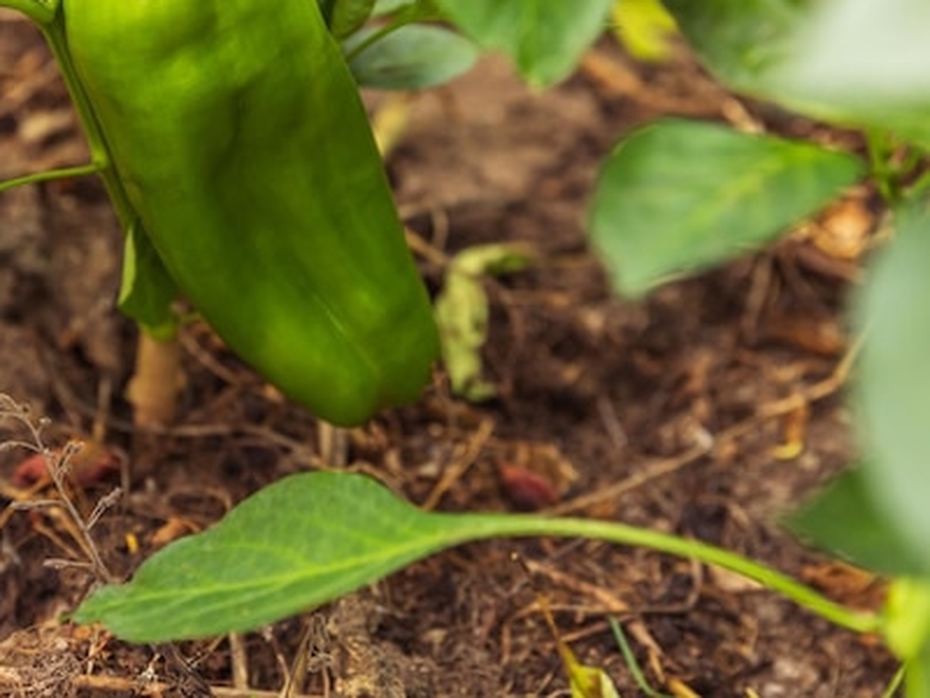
Can u tell how long the plant stem seen at x=677, y=547 is
Roughly 9.0 cm at its longest.
Depth-wise, which is further back, the plant stem seen at x=677, y=547 or the green bell pepper seen at x=245, y=143?
The farther one is the green bell pepper.
